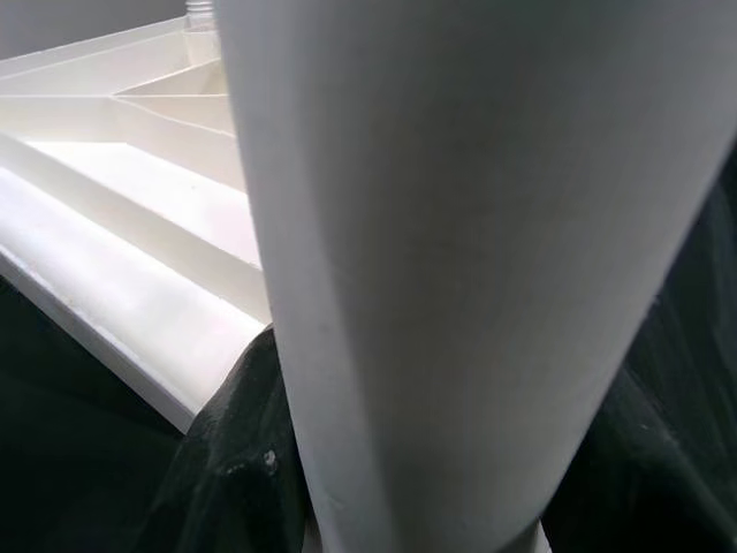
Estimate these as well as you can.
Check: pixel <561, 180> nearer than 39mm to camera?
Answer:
no
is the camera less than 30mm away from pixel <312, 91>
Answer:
no
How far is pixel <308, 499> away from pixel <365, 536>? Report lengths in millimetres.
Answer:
10mm
